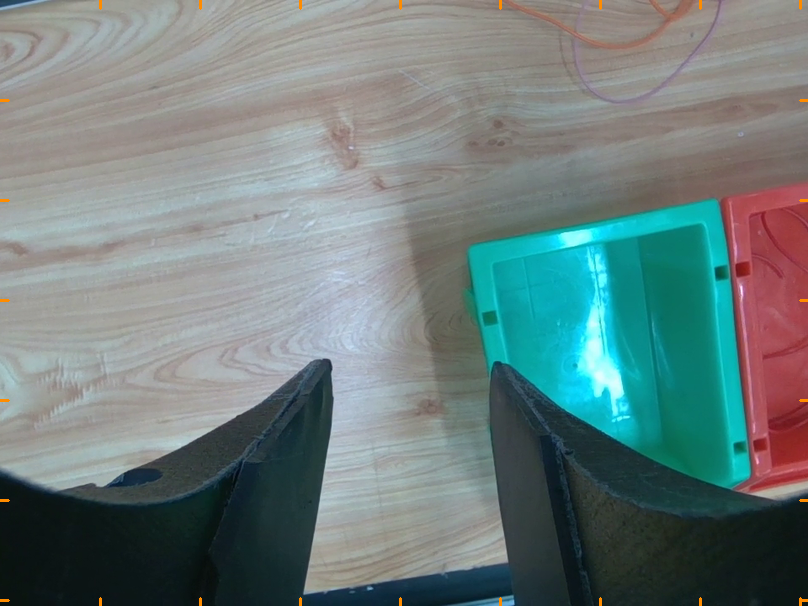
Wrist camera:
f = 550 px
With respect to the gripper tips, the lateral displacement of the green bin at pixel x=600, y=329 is 11.6 centimetres to the right.
